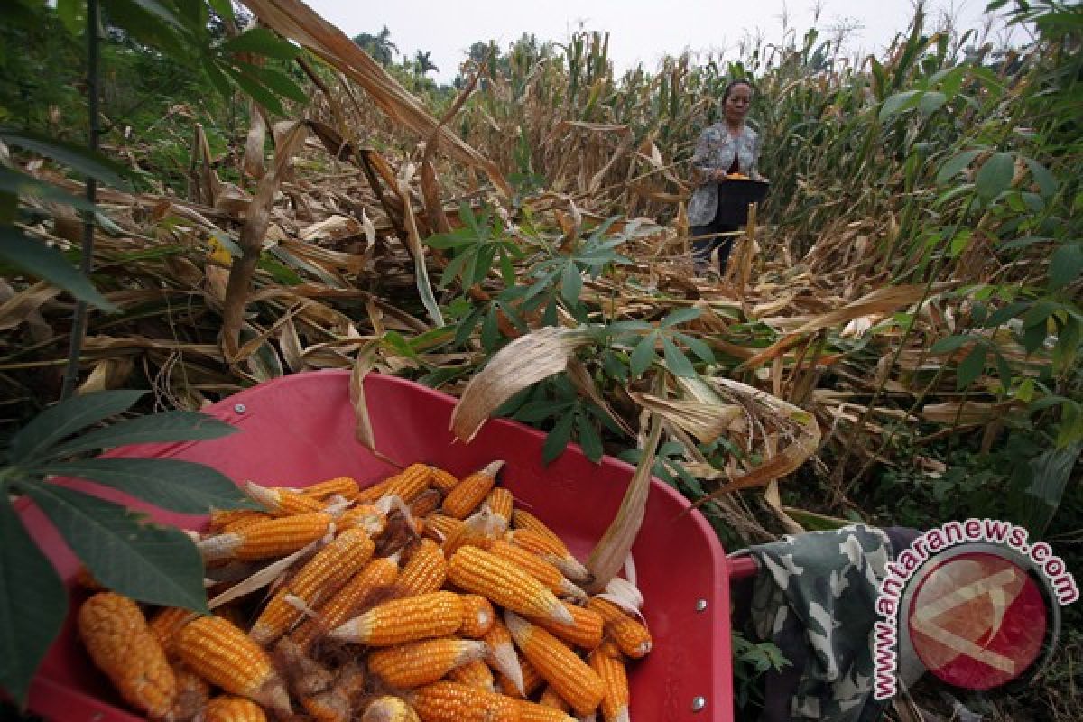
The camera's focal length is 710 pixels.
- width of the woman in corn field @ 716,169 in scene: 0.5 meters
